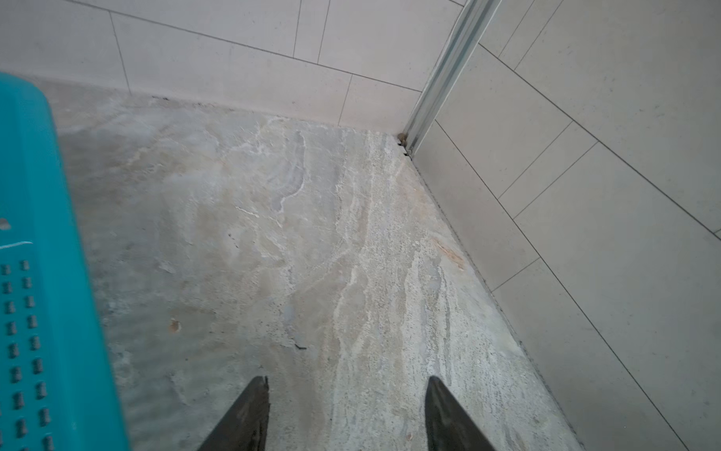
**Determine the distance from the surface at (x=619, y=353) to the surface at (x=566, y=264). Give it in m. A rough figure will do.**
0.09 metres.

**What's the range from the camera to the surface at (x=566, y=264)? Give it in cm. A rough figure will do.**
31 centimetres.

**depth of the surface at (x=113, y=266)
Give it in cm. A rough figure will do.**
20 centimetres.

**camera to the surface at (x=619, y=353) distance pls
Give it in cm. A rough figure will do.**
27 centimetres.

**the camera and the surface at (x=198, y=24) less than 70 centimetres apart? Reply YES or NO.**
YES.

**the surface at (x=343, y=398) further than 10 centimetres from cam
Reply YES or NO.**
YES.

